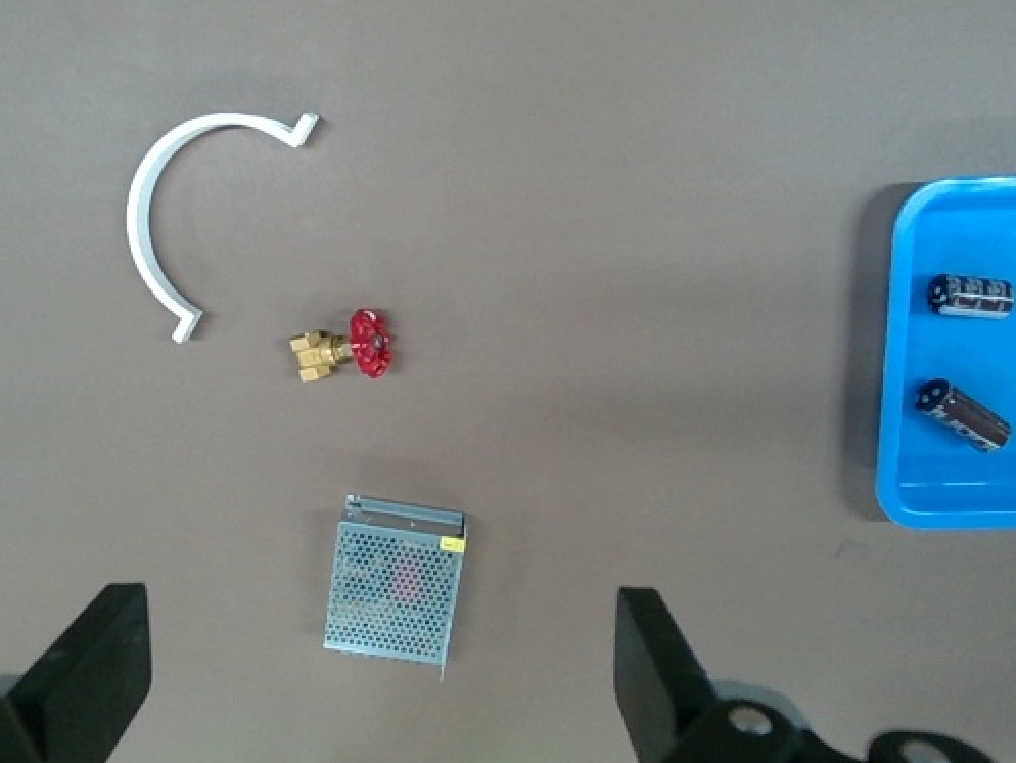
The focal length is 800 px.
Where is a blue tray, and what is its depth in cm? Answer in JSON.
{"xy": [1008, 230], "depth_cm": 58.7}
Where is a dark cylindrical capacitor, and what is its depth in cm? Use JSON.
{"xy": [941, 399], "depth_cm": 58.4}
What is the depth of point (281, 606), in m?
0.665
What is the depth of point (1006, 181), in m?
0.555
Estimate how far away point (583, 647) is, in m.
0.661
